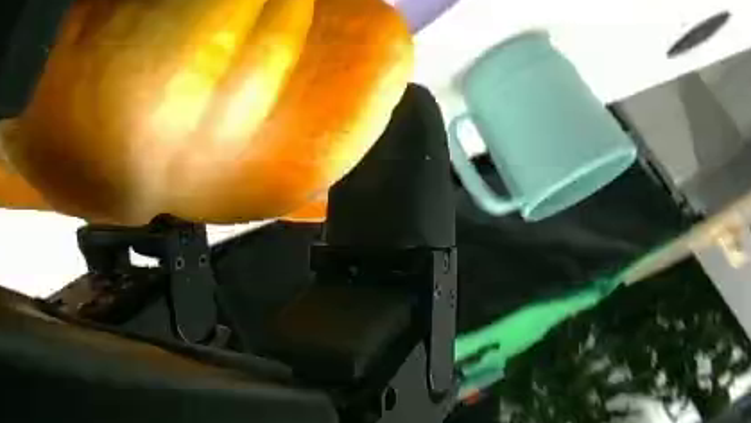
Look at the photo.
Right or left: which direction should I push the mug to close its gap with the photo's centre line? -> Left
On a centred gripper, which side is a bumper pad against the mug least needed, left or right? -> Left
